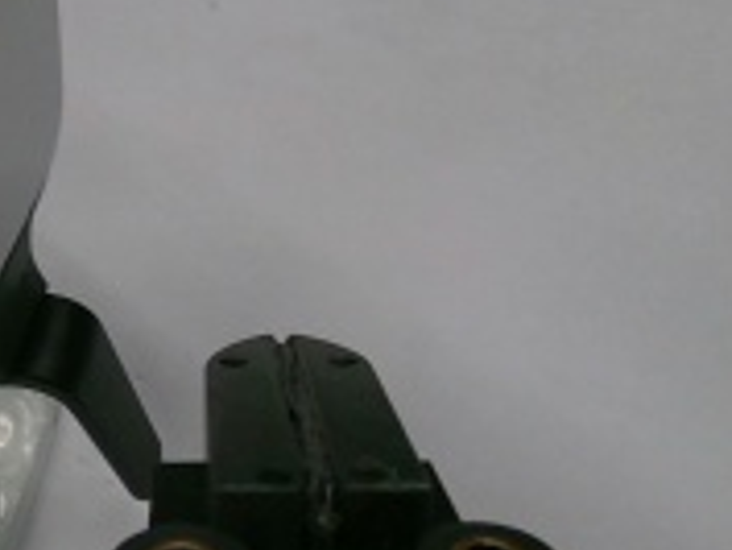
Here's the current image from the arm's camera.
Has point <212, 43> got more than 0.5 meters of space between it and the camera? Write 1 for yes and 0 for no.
0

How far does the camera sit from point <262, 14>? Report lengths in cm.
It's 33.7 centimeters away.

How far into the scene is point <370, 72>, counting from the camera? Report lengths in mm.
Approximately 319 millimeters.

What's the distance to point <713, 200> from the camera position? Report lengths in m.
I'd say 0.287 meters.

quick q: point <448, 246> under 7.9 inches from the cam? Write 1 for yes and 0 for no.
0

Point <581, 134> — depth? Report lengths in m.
Maybe 0.303 meters.

